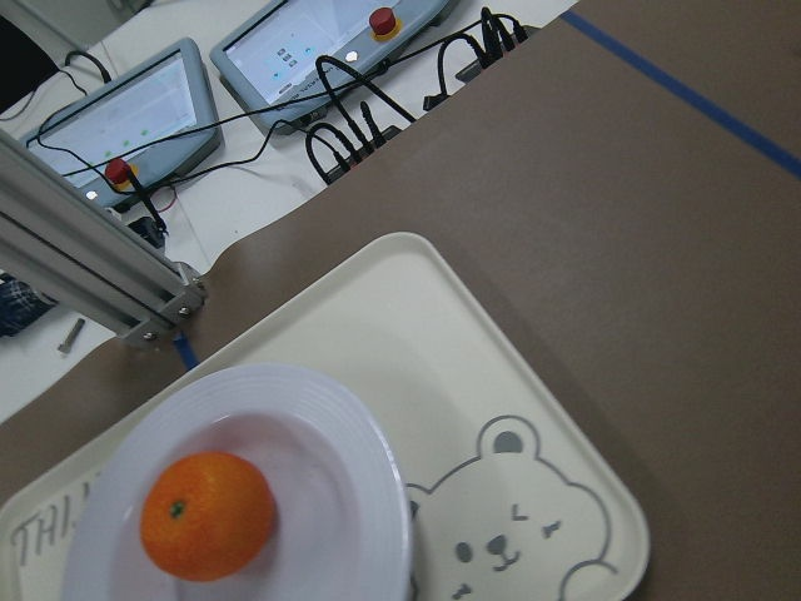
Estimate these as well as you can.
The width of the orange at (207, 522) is 0.07 meters.
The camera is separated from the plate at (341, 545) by 0.33 meters.
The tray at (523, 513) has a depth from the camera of 0.31 meters.
